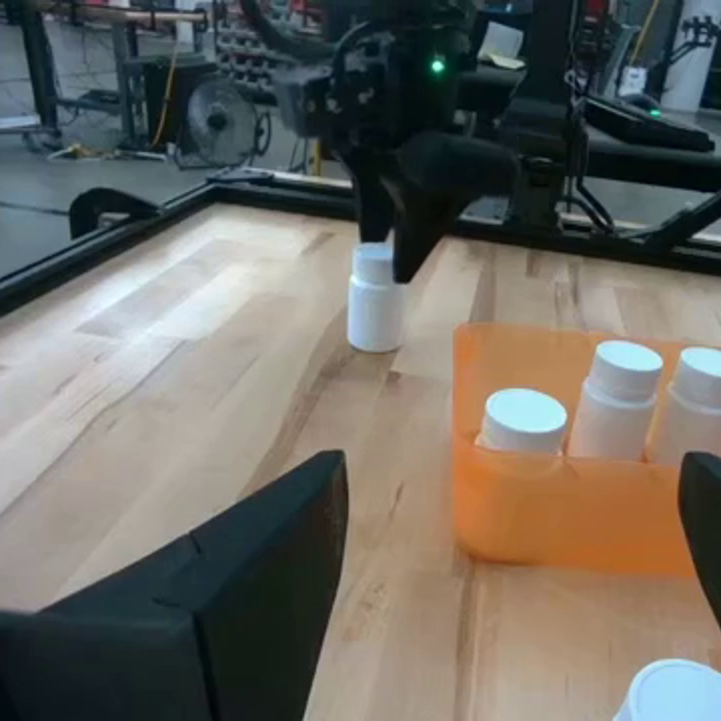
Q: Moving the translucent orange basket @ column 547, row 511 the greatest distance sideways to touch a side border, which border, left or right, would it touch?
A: left
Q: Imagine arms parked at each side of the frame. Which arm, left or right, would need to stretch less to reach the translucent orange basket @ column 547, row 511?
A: right
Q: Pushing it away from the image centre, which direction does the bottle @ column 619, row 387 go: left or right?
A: right
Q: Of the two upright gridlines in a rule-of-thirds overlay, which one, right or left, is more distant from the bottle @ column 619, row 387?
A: left
